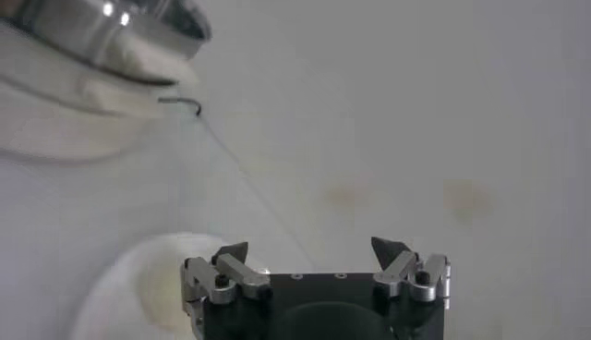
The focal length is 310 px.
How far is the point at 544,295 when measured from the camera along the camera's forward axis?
1.816 ft

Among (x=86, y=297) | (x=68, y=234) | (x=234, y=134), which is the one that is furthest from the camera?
(x=234, y=134)

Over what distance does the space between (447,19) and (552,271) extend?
19.47 inches

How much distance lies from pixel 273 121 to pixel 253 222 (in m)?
0.226

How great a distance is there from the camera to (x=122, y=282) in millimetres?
336

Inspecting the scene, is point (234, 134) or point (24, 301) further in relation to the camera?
point (234, 134)

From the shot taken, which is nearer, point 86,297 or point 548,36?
point 86,297

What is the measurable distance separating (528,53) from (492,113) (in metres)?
0.112

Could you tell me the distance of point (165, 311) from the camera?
0.346 m

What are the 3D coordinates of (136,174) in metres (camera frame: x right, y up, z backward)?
(-0.262, 0.003, -0.491)

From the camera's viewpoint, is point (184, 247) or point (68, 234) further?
point (184, 247)

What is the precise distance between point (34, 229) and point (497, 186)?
0.692 meters

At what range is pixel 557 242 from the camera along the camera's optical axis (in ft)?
1.764

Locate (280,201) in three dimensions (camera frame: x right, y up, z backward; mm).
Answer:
(-40, -59, -695)

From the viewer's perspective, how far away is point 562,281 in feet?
1.779

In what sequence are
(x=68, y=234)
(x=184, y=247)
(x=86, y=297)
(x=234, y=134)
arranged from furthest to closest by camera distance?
(x=234, y=134), (x=184, y=247), (x=68, y=234), (x=86, y=297)

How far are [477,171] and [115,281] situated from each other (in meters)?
0.597

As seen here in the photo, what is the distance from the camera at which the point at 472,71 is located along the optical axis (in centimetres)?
54.8

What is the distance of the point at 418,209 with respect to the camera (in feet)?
1.982

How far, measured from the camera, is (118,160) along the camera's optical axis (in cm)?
48.6

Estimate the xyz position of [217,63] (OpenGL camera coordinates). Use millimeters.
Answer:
(-185, 259, -699)

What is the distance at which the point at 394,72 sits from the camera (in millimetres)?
590

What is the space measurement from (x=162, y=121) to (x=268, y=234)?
1.117 feet
